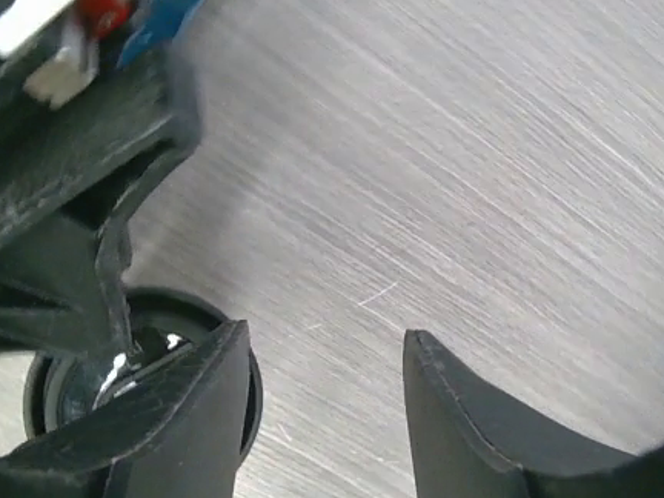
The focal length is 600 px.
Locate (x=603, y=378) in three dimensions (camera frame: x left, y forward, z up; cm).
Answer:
(-17.7, 38.7, -8.5)

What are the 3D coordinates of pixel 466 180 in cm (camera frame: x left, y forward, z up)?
(-8.2, 36.7, 4.1)

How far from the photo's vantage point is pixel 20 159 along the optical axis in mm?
119

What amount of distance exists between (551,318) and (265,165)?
0.202m

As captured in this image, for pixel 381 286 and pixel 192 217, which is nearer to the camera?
pixel 192 217

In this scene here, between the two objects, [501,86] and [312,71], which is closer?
[312,71]

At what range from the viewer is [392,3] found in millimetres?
359

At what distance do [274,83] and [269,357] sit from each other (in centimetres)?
15.3

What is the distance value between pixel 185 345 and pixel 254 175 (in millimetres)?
136

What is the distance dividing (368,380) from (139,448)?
28.3 cm

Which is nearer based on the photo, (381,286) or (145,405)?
(145,405)

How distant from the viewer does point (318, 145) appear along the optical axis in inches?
13.59

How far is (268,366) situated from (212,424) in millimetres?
231

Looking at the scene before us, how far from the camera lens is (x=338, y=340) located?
1.129ft

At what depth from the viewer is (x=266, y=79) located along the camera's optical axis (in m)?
0.339

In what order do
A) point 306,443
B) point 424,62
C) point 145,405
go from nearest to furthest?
1. point 145,405
2. point 306,443
3. point 424,62

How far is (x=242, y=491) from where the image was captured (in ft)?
1.075

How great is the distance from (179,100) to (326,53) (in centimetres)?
25.6

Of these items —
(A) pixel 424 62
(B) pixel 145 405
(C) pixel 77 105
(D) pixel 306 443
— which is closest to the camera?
(B) pixel 145 405

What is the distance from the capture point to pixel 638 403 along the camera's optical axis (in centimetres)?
39.3

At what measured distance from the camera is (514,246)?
37.4 cm

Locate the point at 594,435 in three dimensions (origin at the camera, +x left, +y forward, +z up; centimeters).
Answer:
(-17.0, 38.4, -12.1)

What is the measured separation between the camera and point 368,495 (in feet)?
1.131
